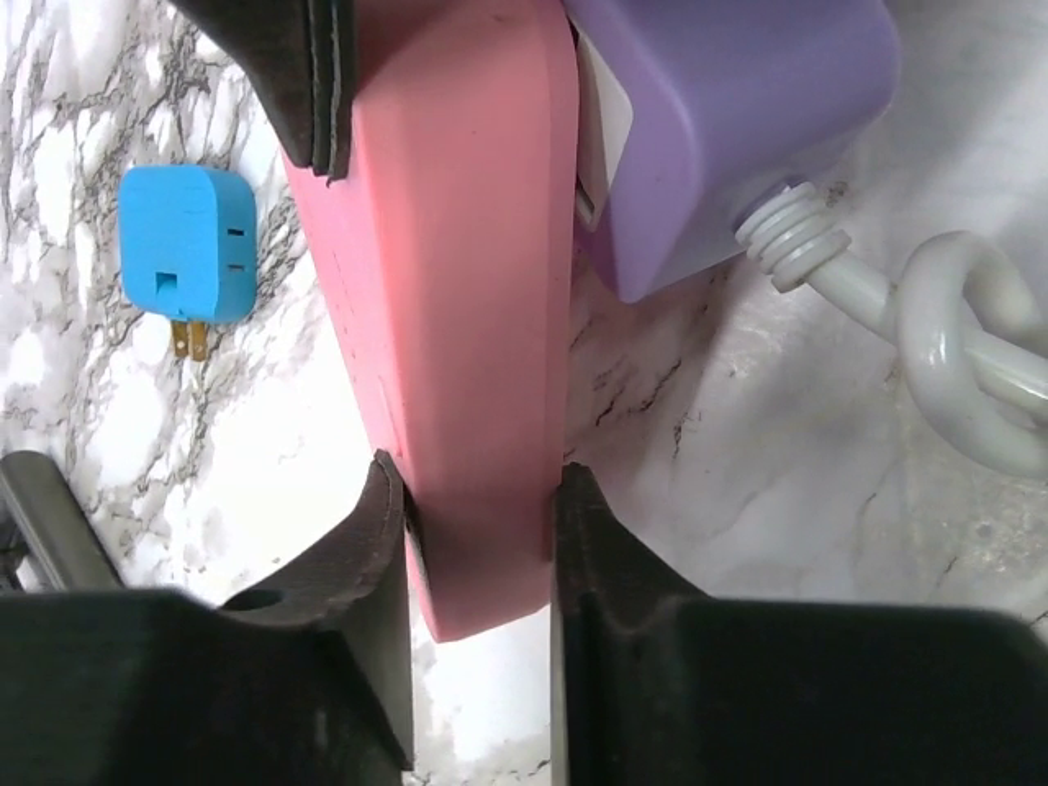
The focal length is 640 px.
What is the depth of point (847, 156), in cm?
13.7
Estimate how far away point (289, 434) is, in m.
0.242
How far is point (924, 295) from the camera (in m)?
0.090
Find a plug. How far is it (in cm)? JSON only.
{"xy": [184, 216], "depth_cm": 23.2}
